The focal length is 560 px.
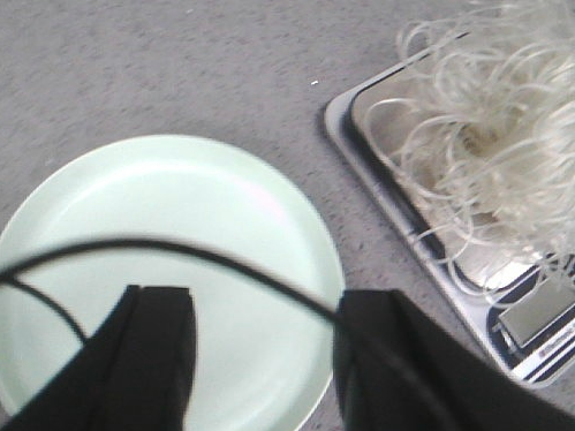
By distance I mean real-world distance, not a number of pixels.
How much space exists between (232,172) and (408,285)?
0.127 meters

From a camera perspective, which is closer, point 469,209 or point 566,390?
point 469,209

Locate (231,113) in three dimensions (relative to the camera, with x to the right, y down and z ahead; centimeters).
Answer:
(-3.6, -6.6, 36.1)

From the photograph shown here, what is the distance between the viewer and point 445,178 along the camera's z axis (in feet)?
1.025

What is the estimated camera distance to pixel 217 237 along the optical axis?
1.078 ft

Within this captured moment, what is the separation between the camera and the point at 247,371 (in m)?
0.309

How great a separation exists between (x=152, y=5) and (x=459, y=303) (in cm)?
27.4

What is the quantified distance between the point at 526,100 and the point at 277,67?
16.1 cm

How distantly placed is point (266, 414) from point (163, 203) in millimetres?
130

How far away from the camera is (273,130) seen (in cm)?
36.3

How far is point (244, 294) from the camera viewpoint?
0.322 meters

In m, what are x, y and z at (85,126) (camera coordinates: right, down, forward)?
(-0.122, -0.054, 0.337)

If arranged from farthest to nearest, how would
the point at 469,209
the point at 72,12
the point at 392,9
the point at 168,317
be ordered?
the point at 392,9
the point at 72,12
the point at 469,209
the point at 168,317

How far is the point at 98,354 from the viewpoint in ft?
0.291

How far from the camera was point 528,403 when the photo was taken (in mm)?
78

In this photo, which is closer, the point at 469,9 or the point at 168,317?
the point at 168,317

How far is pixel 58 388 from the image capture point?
8.0 cm

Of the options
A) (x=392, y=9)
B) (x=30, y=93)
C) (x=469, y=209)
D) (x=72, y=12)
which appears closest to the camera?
(x=469, y=209)

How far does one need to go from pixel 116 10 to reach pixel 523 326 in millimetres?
320

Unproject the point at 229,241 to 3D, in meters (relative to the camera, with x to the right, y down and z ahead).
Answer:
(-0.034, 0.015, 0.329)

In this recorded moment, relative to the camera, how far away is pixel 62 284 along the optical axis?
30.3 centimetres

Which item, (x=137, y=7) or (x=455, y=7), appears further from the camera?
(x=455, y=7)

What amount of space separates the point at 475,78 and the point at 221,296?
0.183m
